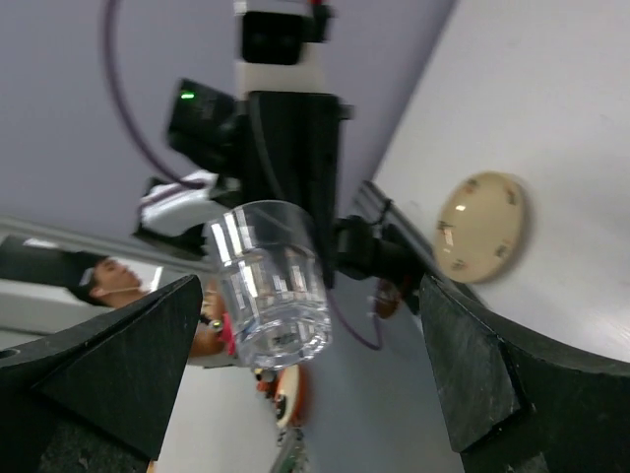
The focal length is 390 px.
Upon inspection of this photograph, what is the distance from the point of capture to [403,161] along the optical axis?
76.3 cm

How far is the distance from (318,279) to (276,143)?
0.091 meters

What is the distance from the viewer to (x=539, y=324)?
40.6 centimetres

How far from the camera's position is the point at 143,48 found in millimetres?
667

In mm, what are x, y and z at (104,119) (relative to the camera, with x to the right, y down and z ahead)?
(-399, -210, 702)

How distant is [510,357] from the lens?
0.076 meters

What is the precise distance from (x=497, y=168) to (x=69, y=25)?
0.711m

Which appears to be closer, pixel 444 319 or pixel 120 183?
pixel 444 319

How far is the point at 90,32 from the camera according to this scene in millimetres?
639

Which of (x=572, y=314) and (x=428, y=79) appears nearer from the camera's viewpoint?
(x=572, y=314)

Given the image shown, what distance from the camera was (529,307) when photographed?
422 millimetres

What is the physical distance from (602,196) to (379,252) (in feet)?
0.999

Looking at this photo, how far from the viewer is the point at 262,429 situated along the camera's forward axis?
287.9 cm

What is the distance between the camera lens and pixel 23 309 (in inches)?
115.40

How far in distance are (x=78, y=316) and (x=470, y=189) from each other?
3.379 meters

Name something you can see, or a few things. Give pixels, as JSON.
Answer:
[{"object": "glass", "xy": [274, 286]}]

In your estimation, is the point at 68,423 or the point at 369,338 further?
the point at 369,338

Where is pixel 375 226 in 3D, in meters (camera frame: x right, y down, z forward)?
(0.104, -0.016, 0.766)
